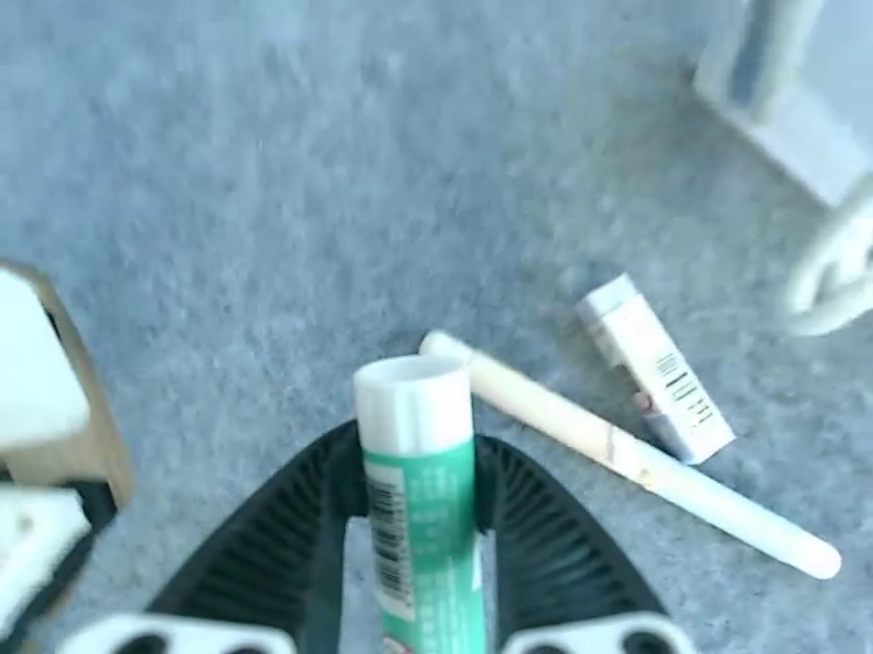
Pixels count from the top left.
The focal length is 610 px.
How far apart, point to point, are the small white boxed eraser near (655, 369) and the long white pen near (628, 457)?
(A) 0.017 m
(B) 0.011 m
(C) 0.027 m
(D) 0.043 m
C
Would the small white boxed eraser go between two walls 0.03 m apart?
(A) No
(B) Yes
B
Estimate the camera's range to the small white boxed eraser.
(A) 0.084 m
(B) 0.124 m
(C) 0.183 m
C
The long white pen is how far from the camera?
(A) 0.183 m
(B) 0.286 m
A
